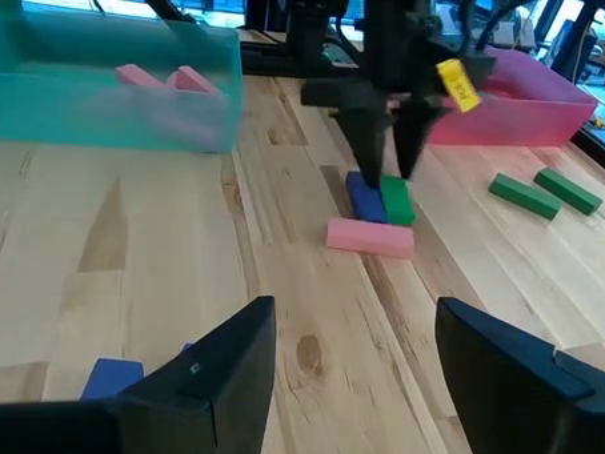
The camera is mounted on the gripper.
Question: To set a cup down as far from the green block at pixel x=535, y=200 as possible, which side of the image should it go on, left or right?
Answer: left

Question: Poking the pink block at pixel x=363, y=237 so it drifts toward the green block at pixel x=535, y=200: left or right side, as the camera sees it?
Answer: left

